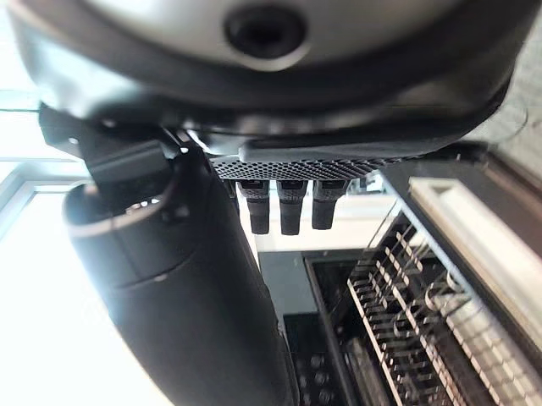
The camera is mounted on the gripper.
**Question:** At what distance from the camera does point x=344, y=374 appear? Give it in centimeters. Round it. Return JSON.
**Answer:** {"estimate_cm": 40}

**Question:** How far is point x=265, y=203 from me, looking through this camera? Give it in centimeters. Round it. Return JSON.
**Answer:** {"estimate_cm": 17}

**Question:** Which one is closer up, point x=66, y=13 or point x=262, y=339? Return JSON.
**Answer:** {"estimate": "point x=66, y=13"}

